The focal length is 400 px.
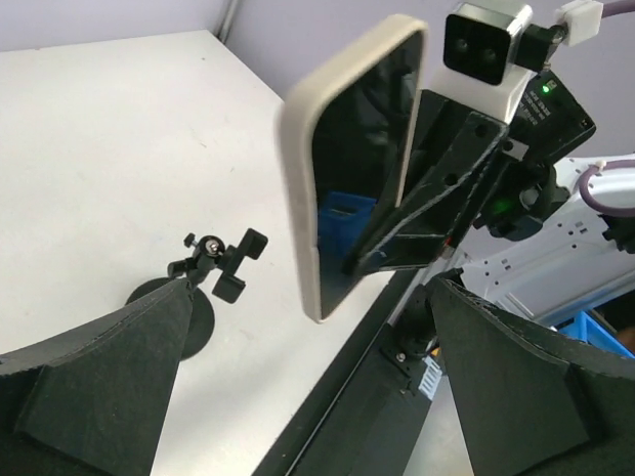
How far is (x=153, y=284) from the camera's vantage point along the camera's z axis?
0.52m

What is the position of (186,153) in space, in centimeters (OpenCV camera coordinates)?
(-22.4, -14.5, 68.7)

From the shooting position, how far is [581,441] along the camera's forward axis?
6.6 cm

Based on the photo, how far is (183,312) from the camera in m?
0.14

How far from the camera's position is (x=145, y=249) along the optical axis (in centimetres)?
54.7

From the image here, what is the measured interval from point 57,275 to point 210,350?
0.20 metres

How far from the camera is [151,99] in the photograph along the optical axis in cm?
71.9

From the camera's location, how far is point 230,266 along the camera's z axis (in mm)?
375

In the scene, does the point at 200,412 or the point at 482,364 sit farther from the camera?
the point at 200,412

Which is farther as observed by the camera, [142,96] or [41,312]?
[142,96]

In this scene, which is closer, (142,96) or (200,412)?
(200,412)

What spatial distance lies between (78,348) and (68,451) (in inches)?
0.77

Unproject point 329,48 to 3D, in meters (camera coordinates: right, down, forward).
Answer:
(0.026, -0.413, 0.877)

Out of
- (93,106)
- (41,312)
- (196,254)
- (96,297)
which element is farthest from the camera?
(93,106)

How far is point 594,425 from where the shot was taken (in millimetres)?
63

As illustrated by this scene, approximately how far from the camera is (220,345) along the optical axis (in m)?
0.52

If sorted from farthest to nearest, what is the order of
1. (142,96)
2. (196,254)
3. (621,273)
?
(621,273), (142,96), (196,254)

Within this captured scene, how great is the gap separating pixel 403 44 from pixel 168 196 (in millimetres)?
545

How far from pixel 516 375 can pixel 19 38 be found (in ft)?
2.72

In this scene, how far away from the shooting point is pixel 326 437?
0.52 m

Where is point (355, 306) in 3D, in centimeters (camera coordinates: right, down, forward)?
(6.5, 11.6, 67.9)

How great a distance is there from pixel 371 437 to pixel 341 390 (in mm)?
73

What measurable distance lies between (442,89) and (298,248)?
0.534 ft
